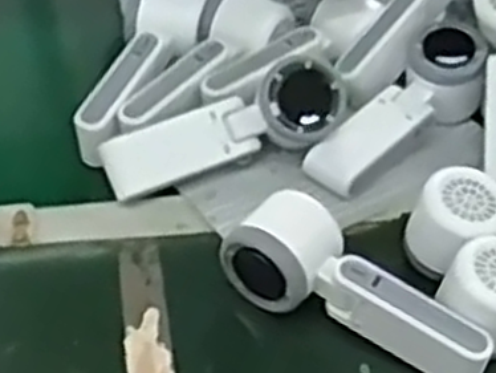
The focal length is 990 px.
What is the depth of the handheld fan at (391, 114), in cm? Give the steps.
Edges: (481, 36), (330, 191)
Physical span ≈ 15.3 cm
Span in pixels = √((481 - 330)² + (191 - 36)²) = 216 px
Depth = focal length · physical span / span in pixels = 990 · 15.3 / 216 = 70.1 cm
